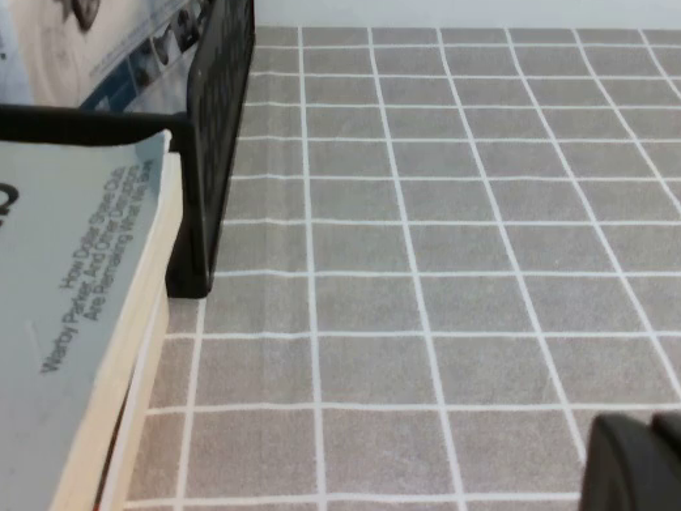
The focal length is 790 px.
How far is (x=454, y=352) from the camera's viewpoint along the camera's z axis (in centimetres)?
34.3

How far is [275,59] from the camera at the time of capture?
525 millimetres

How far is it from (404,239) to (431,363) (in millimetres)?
81

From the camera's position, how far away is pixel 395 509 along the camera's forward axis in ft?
0.929

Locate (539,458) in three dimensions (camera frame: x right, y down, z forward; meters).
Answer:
(0.076, 0.078, 0.306)

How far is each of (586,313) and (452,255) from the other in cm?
6.7

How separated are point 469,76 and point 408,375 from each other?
26.7 centimetres

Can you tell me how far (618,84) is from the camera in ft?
1.765

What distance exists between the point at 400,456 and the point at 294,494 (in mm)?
43

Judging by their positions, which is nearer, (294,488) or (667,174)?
(294,488)

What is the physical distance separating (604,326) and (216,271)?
0.587 ft

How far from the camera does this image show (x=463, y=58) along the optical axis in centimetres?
54.6

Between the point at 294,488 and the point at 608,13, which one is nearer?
the point at 294,488

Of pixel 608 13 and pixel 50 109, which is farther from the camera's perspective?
pixel 608 13

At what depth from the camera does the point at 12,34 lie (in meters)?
0.288

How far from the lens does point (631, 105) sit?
0.519m

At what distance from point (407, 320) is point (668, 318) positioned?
123 mm

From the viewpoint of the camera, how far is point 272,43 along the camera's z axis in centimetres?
53.9

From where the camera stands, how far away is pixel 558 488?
0.297 meters

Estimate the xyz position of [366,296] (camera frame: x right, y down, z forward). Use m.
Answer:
(0.012, 0.019, 0.363)

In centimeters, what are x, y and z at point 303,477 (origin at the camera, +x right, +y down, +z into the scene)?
(-1.3, 8.1, 28.8)

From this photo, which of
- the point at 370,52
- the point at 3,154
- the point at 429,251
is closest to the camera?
the point at 3,154

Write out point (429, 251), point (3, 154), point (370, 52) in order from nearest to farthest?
point (3, 154) < point (429, 251) < point (370, 52)
